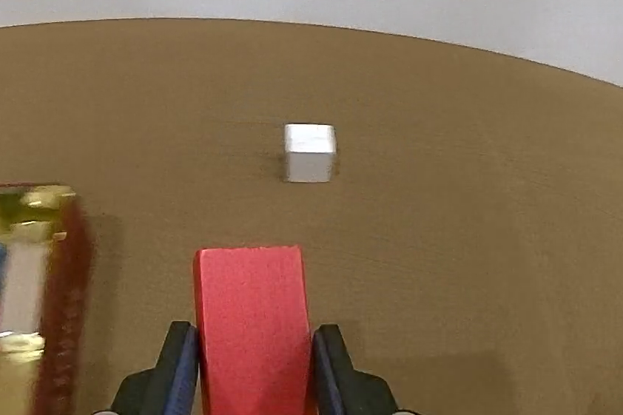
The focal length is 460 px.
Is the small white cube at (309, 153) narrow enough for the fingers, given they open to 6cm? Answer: Yes
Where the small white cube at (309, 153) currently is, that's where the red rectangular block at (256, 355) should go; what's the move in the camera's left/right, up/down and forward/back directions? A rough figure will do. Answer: Right: 3cm; up: 8cm; forward: 18cm
